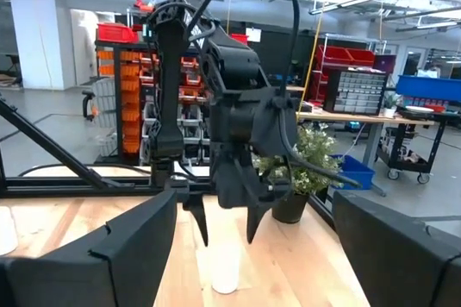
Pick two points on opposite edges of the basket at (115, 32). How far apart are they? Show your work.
Physical size ≈ 31.8 cm
Opposite edges: (98, 33), (136, 33)
Size in pixels = 136 - 98 = 38 px
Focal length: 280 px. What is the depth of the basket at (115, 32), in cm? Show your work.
Distance from the camera = focal length * physical size / size in pixels = 280 * 31.8 / 38 = 234.3 cm
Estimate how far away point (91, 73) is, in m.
5.211
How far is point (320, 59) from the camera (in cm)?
408.9
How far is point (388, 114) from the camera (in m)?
2.601
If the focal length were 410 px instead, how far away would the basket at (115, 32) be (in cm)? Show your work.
Distance from the camera = focal length * physical size / size in pixels = 410 * 31.8 / 38 = 343.1 cm
